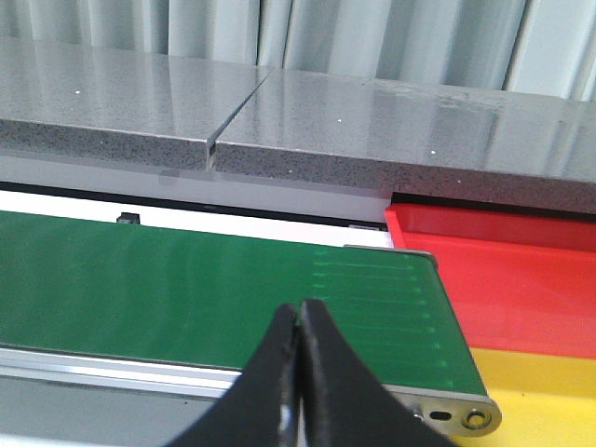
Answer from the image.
fingertip plane to the red tray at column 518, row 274	341 mm
required lateral move for the red tray	right
